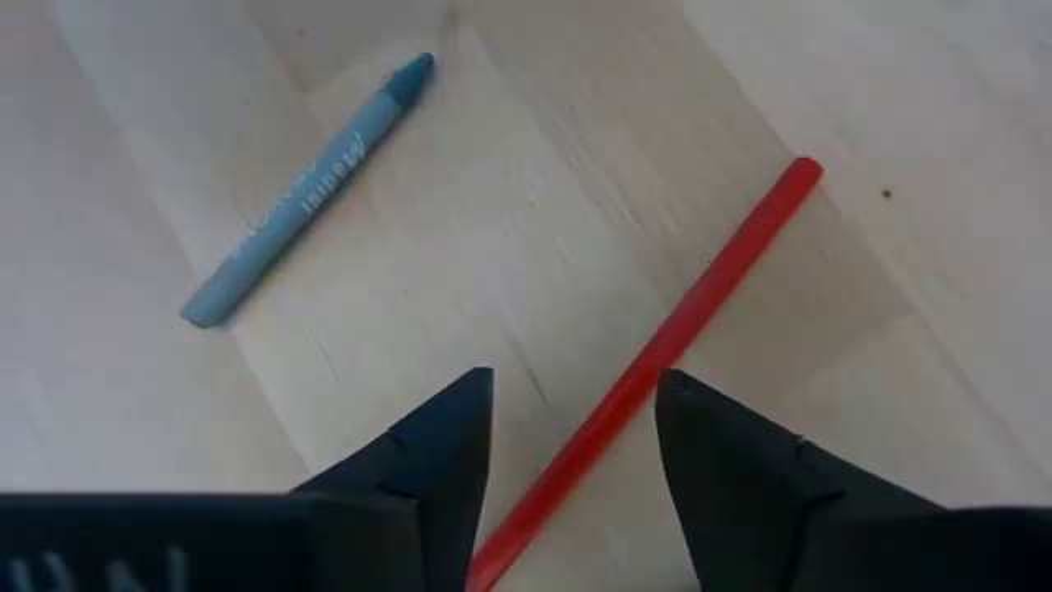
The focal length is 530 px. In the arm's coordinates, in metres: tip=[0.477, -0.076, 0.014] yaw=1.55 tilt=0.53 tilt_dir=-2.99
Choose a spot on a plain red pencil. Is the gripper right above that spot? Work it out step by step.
Plain red pencil: pixel (659, 356)
Spot straight below the gripper: (581, 393)
Offset right in the image ≈ 0.018 m
Offset up in the image ≈ 0.008 m
Image right, in the arm's axes = (cos(yaw), sin(yaw)) = (cos(1.55), sin(1.55)) = (0.021, 1.000)
Image up, in the arm's axes = (-sin(yaw), cos(yaw)) = (-1.000, 0.021)
Move = offset right × image right + offset up × image up = 0.018 × (0.021, 1.000) + 0.008 × (-1.000, 0.021) = (-0.008, 0.018) m
Goal = tip + move = (0.477, -0.076) + (-0.008, 0.018) = (0.469, -0.058) m
Length of the move = √((-0.008)² + 0.018²) = 0.01970 m
Lined up (within 0.02 m)? 0.01970 < 0.02, so yes
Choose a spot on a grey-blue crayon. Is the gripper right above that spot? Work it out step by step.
Grey-blue crayon: pixel (304, 194)
Spot straight below the gripper: (581, 393)
Offset right in the image ≈ -0.069 m
Offset up in the image ≈ 0.051 m
Image right, in the arm's axes = (cos(yaw), sin(yaw)) = (cos(1.55), sin(1.55)) = (0.021, 1.000)
Image up, in the arm's axes = (-sin(yaw), cos(yaw)) = (-1.000, 0.021)
Move = offset right × image right + offset up × image up = -0.069 × (0.021, 1.000) + 0.051 × (-1.000, 0.021) = (-0.052, -0.068) m
Goal = tip + move = (0.477, -0.076) + (-0.052, -0.068) = (0.425, -0.144) m
Length of the move = √((-0.052)² + (-0.068)²) = 0.086 m
Lined up (within 0.02 m)? 0.086 ≥ 0.02, so no
